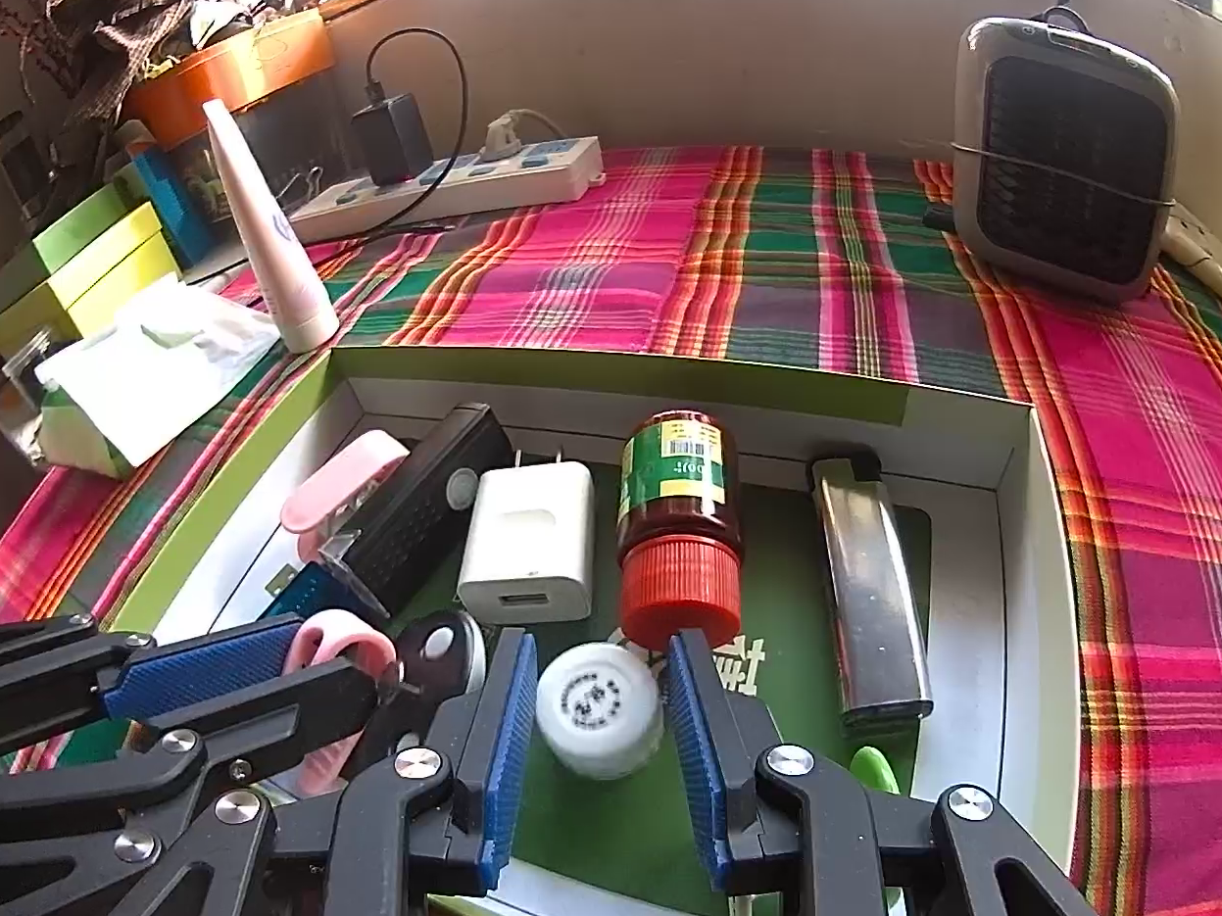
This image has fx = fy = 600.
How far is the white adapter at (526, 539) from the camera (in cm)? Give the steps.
Physical span ≈ 3.3 cm
Edge pixels: (466, 539), (591, 539)
Span in the image = 591 - 466 = 125 px
Distance from the camera = focal length · physical span / span in the image = 600 · 3.3 / 125 = 15.8 cm
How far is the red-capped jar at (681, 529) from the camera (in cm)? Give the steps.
Physical span ≈ 2.9 cm
Edge pixels: (617, 531), (740, 528)
Span in the image = √((740 - 617)² + (531 - 528)²) = 123 px
Distance from the camera = focal length · physical span / span in the image = 600 · 2.9 / 123 = 14.1 cm
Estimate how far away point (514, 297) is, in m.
0.279
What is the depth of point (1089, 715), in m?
0.108
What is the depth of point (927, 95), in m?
0.330
